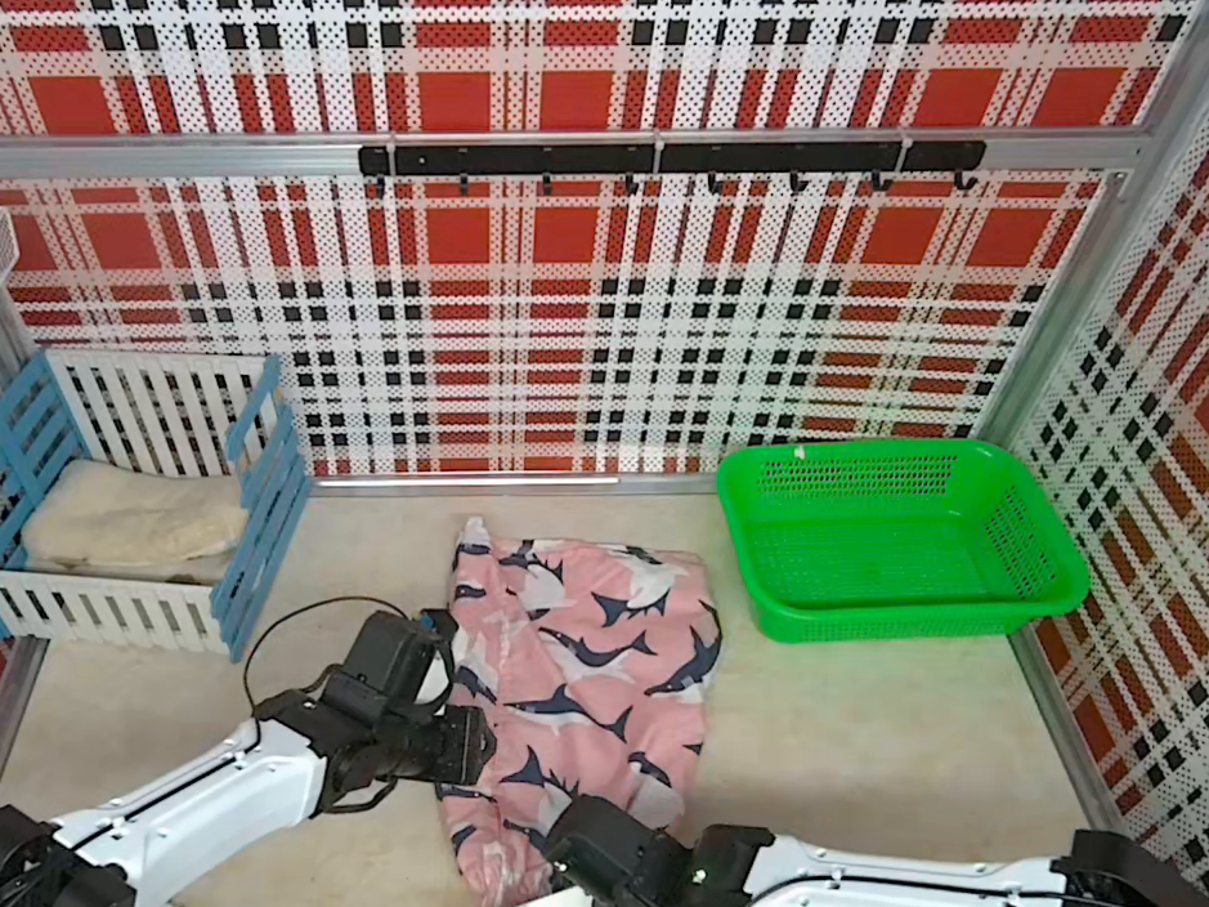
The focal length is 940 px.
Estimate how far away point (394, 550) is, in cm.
115.5
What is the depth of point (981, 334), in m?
1.102
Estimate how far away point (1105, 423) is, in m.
1.014
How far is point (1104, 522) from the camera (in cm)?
101.8
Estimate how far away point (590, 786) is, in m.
0.947
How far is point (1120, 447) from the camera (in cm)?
98.4
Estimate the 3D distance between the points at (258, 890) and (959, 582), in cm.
87.0
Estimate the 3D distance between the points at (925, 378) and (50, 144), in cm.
100.9
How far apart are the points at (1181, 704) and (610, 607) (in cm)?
56.4
